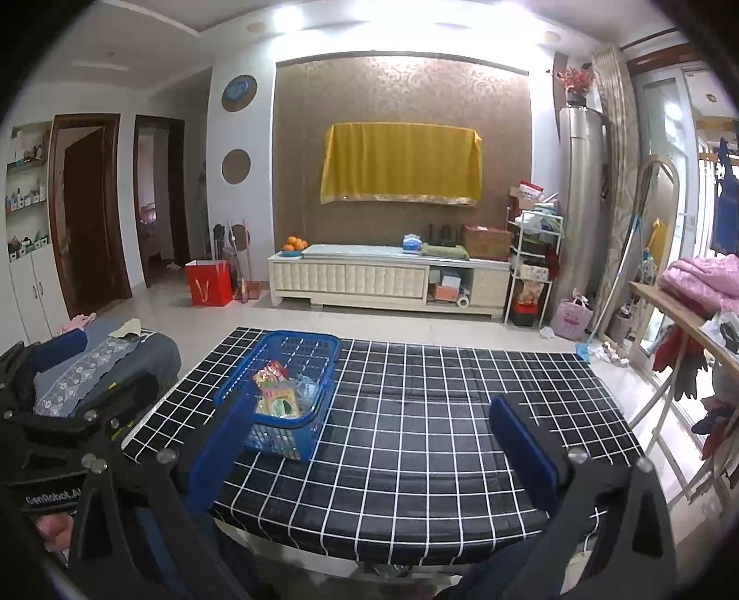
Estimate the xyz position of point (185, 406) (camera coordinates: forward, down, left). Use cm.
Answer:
(52.0, 21.3, 42.2)

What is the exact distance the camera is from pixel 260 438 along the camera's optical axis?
0.41 m

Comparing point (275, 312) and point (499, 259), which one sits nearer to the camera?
point (499, 259)

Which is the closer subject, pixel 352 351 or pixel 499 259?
pixel 352 351

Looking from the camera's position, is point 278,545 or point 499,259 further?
point 499,259

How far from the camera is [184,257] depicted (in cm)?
322.9

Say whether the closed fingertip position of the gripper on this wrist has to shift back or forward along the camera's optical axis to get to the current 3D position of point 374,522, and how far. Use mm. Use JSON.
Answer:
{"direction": "forward", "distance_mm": 206}

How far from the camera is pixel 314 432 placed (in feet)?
1.47

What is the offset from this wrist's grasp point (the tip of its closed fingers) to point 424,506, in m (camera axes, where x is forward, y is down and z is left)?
(0.232, 0.263, -0.082)

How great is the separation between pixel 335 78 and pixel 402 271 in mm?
1643

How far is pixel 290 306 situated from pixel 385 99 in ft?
5.79

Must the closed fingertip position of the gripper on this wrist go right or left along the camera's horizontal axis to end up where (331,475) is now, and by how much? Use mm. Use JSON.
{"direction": "left", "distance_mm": 67}

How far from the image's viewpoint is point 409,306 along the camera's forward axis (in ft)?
6.47

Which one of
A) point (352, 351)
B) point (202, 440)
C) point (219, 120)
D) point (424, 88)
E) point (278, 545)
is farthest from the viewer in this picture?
point (219, 120)

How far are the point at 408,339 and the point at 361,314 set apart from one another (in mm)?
445

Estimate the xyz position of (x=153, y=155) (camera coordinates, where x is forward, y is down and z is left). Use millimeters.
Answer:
(2667, -2280, 3123)

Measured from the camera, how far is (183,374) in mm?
1278

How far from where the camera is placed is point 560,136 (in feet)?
5.12

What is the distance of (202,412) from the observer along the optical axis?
1.688ft

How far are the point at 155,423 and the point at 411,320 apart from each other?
5.431ft

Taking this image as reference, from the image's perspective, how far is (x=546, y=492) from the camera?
65mm

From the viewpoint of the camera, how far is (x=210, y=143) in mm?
1888

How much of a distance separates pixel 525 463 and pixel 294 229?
7.713 feet

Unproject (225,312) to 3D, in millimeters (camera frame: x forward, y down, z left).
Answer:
(1966, -8, 1115)

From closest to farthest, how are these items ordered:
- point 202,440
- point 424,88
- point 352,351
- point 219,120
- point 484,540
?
point 202,440, point 484,540, point 352,351, point 424,88, point 219,120

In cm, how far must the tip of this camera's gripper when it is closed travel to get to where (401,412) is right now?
46.8

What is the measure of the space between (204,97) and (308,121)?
209.4 cm
